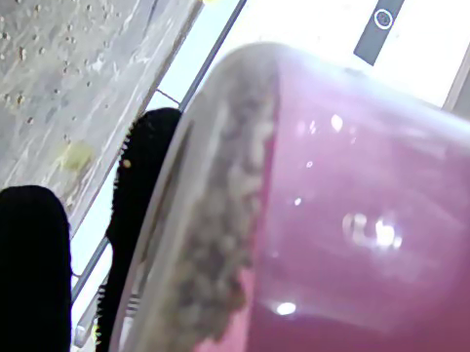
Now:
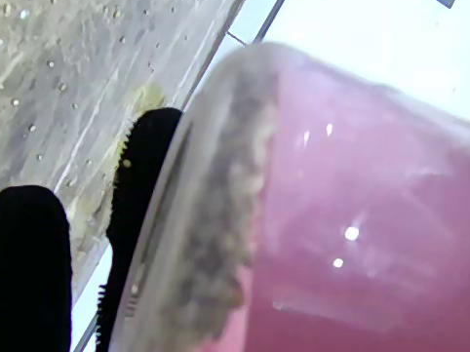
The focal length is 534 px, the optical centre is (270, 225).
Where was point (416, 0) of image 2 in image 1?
[342, 58]
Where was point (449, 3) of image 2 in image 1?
[371, 60]
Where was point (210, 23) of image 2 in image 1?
[133, 88]
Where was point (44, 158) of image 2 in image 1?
out of view
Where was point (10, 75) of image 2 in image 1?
out of view
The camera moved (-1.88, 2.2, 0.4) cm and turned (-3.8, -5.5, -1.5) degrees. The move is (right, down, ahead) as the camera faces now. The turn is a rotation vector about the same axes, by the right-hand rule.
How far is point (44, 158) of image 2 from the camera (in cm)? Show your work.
Same point in image 1: out of view, so can't triangulate
Estimated depth ≈ 26.4 cm
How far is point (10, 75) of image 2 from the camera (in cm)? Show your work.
Same point in image 1: out of view, so can't triangulate
Estimated depth ≈ 19.5 cm
